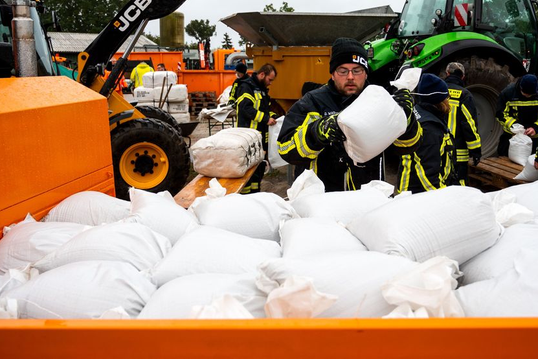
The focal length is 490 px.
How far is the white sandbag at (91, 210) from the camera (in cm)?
217.8
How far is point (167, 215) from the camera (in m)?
1.976
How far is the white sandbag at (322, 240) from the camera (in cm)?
166.6
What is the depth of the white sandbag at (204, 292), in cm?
130.3
